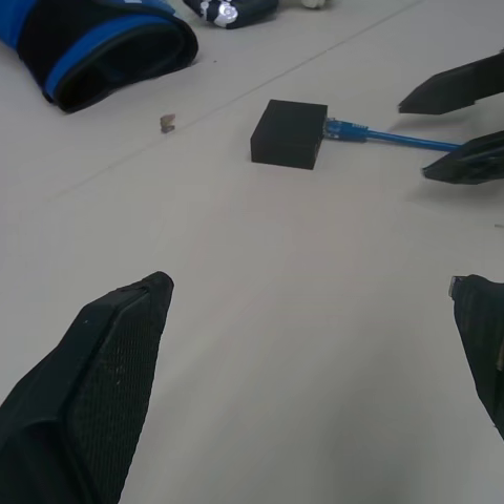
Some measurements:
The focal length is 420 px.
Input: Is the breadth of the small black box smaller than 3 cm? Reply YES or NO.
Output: NO
